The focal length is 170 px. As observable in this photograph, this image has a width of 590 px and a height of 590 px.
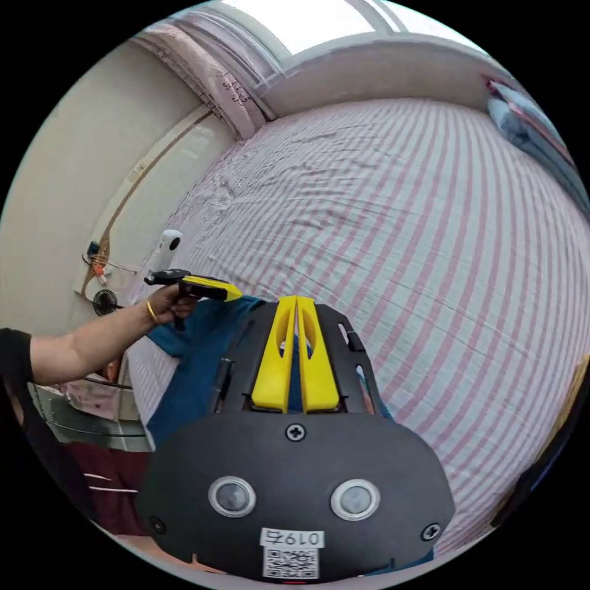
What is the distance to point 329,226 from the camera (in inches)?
12.78

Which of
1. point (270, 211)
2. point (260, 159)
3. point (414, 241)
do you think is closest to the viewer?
point (414, 241)

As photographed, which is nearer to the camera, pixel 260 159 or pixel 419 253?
pixel 419 253

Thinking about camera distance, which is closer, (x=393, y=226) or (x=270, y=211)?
(x=393, y=226)

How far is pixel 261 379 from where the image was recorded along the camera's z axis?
66mm

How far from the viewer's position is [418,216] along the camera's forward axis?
0.238 metres

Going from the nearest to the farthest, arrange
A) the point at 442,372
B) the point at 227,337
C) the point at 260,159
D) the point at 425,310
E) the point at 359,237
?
1. the point at 442,372
2. the point at 425,310
3. the point at 359,237
4. the point at 227,337
5. the point at 260,159

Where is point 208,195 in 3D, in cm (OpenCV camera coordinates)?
(-52.1, -60.7, 81.9)

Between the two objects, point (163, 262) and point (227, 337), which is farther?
point (227, 337)

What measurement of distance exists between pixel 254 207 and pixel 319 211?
0.867 ft

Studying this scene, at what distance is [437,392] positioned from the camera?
157 mm

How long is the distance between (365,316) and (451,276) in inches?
5.79

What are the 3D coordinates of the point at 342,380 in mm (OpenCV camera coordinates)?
(19, 34, 67)

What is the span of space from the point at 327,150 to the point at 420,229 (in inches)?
16.99

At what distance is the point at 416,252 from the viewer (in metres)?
0.227

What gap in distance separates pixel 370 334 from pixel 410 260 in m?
0.131

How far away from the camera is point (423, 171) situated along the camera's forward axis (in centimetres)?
24.9

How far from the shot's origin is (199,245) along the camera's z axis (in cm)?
61.5

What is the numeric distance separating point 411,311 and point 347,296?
3.88 inches

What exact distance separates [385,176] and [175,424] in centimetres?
83.5

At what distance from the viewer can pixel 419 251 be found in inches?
8.84

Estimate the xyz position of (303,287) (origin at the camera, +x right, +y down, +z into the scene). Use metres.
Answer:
(0.011, -0.022, 0.306)

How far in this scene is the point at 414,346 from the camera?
0.192 m
